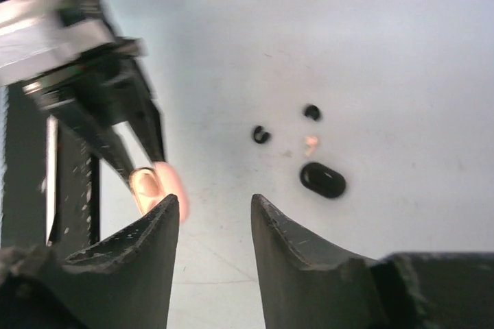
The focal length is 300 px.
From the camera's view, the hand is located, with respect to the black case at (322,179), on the left.
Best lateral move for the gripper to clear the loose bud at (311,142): left.
